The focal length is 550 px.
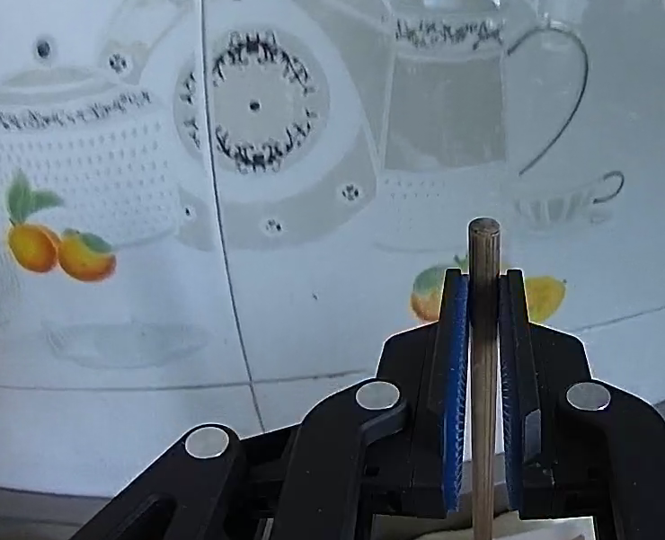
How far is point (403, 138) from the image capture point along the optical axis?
26.7 cm

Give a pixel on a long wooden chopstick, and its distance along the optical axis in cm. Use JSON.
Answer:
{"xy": [484, 375], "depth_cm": 12.5}

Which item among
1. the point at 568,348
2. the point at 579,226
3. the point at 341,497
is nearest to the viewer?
the point at 341,497

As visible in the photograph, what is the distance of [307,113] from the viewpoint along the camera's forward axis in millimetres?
255

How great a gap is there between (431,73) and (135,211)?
16.5 centimetres

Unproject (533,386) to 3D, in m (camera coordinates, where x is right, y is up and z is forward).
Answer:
(0.030, -0.019, 0.081)

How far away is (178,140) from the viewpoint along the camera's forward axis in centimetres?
25.5

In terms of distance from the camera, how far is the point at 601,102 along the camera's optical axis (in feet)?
0.879

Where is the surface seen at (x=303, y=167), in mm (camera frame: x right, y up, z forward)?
(-15, 49, 269)

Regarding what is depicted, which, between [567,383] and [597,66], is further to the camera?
[597,66]

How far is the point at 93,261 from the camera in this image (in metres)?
0.282

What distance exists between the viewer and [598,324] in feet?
1.153

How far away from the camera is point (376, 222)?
0.289 meters

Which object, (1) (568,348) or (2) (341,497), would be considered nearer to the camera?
(2) (341,497)

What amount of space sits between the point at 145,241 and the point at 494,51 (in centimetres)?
20.4

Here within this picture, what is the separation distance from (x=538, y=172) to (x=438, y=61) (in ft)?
0.286

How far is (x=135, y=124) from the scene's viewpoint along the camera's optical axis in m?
0.249

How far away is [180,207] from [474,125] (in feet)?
0.511
